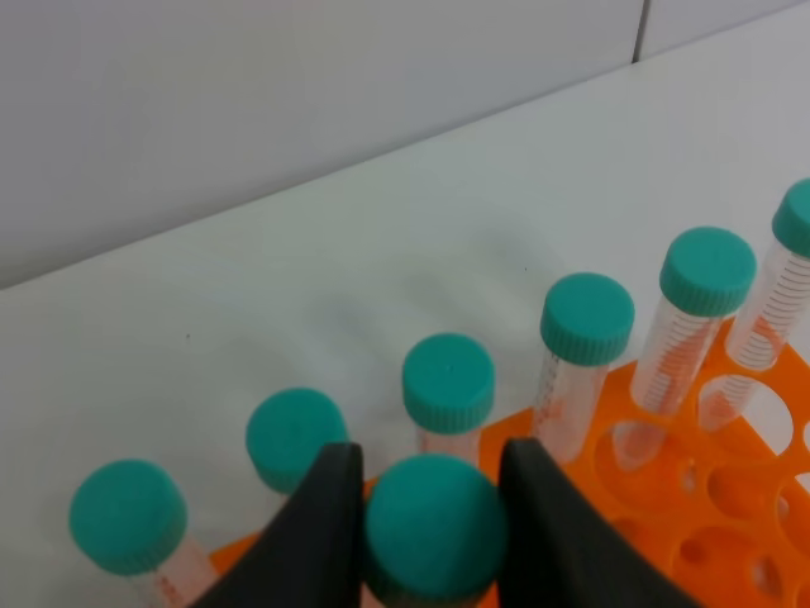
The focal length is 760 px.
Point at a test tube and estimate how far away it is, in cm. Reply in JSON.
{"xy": [448, 370], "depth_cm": 17.4}
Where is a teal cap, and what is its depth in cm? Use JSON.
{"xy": [128, 516], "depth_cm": 15.8}
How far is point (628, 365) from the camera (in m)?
0.250
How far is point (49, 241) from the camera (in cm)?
34.8
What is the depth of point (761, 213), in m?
0.365
